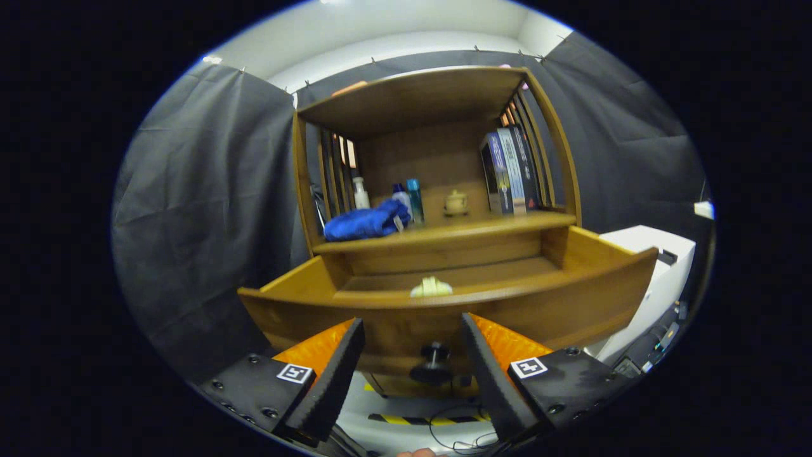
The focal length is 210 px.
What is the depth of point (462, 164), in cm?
67.3
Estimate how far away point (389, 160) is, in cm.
72.0
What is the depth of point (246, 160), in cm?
76.0
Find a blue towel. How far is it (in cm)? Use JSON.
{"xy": [359, 224], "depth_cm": 43.4}
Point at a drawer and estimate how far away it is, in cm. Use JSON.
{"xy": [562, 294], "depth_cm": 13.7}
